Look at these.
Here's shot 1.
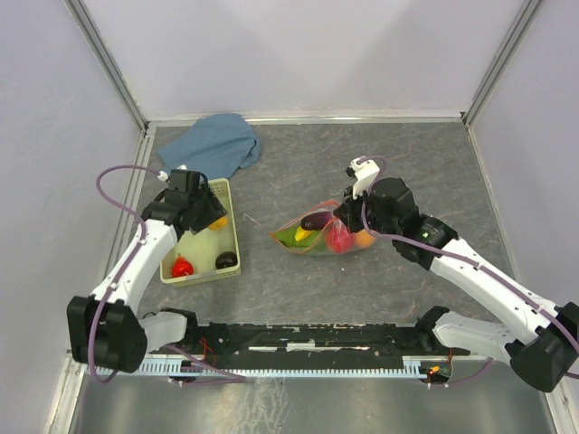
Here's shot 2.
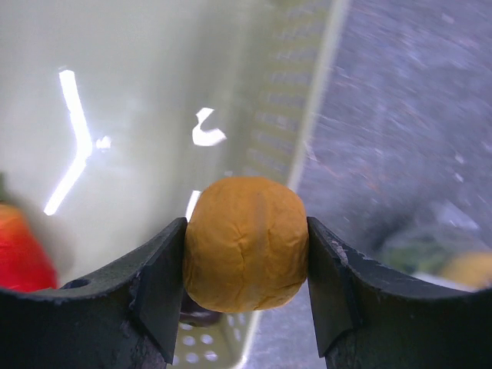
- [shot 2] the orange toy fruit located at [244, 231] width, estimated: 4.9 cm
